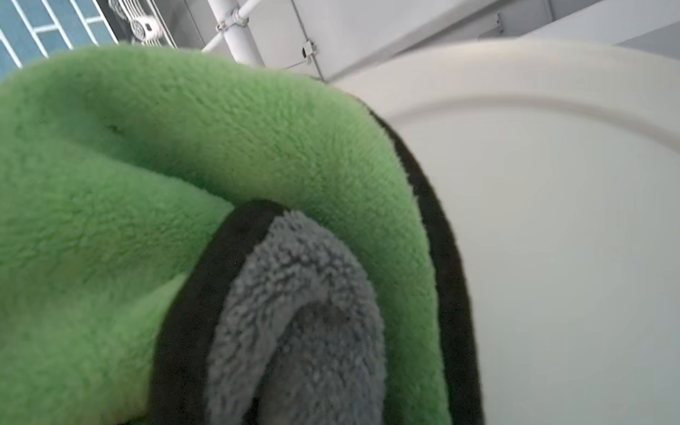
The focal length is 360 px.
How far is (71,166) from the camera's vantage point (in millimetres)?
57

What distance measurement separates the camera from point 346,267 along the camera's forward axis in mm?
67

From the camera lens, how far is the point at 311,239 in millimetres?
66

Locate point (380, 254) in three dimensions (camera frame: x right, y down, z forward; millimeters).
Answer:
(7, 8, 69)

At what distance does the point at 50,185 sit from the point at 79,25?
73.1 centimetres

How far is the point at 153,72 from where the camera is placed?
0.202 feet

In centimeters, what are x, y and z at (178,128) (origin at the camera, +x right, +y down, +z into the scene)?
(-3.0, -1.4, 6.4)

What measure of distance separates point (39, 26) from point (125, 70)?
702 mm

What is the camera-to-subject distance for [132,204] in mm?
59

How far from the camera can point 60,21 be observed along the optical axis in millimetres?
567

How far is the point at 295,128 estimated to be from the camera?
6.6 cm

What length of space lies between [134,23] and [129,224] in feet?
2.556

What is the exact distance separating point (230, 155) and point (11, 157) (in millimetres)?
33

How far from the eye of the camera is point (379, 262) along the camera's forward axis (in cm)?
7.0

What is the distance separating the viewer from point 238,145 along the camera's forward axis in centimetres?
6.6

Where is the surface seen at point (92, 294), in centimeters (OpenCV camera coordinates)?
(-4.1, 1.3, 5.7)
